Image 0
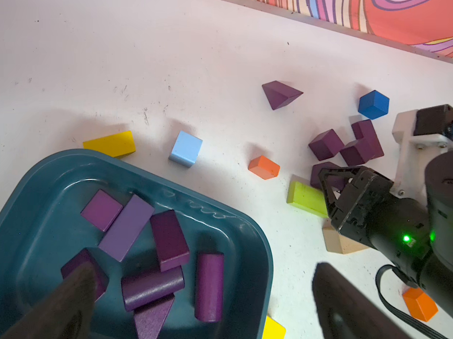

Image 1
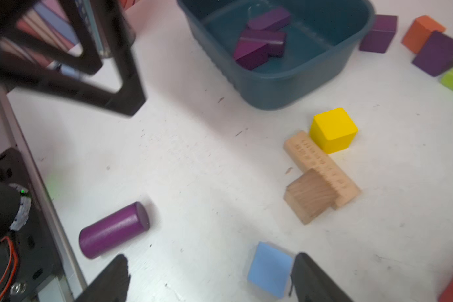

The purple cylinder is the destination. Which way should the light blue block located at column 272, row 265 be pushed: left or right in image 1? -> left
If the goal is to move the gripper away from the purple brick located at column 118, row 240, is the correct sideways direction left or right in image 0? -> right
